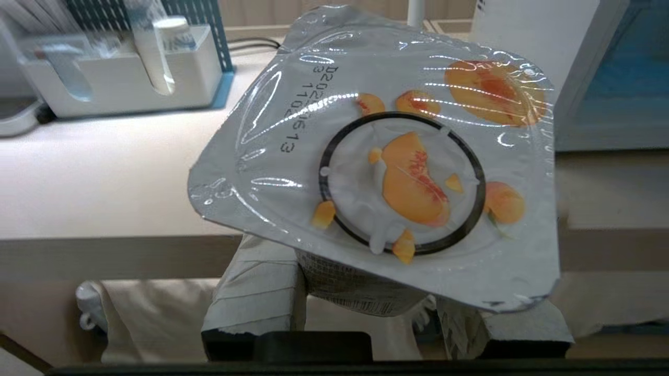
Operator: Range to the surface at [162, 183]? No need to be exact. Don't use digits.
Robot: Forty-six centimetres
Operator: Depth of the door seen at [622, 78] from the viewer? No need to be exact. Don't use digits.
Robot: Fifty-three centimetres
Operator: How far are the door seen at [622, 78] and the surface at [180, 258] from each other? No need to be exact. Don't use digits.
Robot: Sixty-nine centimetres
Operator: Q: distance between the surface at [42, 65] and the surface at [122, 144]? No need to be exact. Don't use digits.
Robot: Eighteen centimetres
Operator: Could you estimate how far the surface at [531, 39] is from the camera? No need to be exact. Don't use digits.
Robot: Forty-five centimetres
